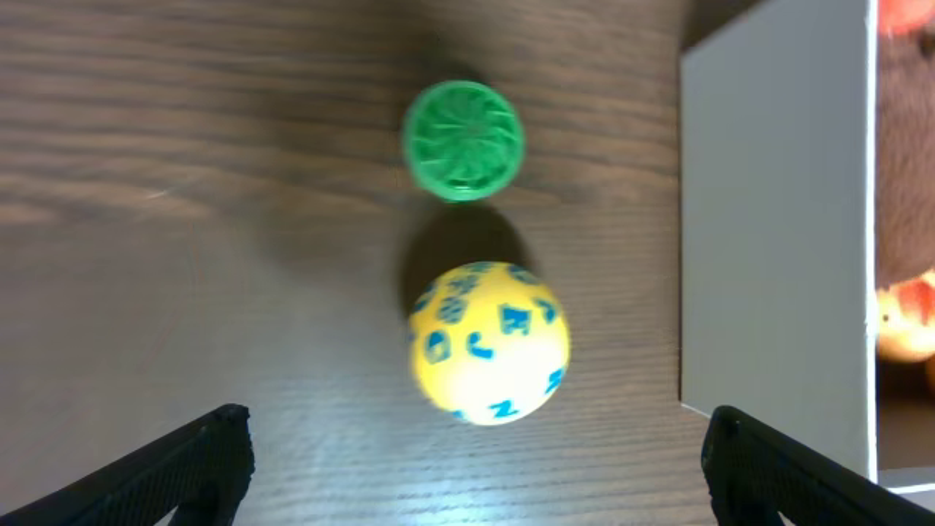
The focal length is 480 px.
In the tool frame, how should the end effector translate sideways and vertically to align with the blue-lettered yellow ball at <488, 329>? right 0.7 centimeters and down 2.3 centimeters
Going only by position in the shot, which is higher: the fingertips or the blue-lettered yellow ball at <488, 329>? the blue-lettered yellow ball at <488, 329>
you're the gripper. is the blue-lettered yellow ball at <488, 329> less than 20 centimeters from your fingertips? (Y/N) Y
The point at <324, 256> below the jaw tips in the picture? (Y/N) N
